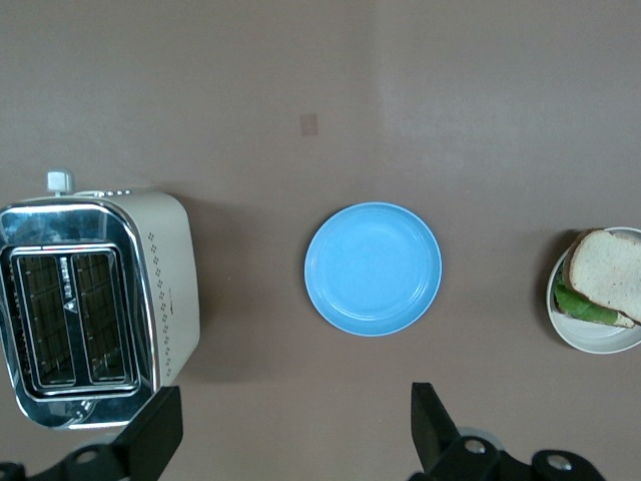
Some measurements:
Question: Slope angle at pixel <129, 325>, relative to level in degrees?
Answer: 4°.

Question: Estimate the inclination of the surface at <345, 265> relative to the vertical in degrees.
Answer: 89°.

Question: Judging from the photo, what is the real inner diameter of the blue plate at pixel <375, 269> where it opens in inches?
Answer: 7.3 inches.

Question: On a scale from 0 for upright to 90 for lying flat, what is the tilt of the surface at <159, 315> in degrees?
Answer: 3°.

